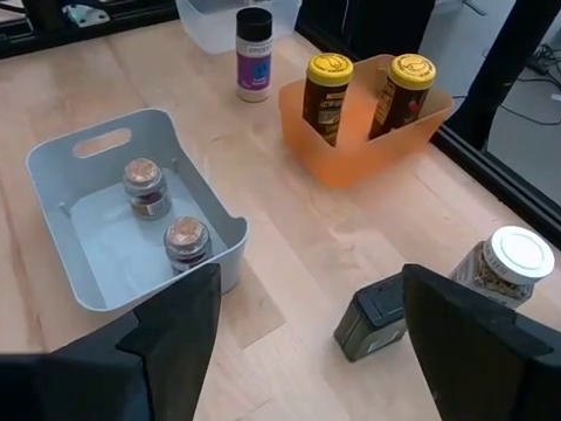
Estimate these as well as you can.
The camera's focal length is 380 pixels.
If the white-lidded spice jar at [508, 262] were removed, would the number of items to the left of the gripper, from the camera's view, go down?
No.
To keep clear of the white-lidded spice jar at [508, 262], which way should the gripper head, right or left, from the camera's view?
Left.
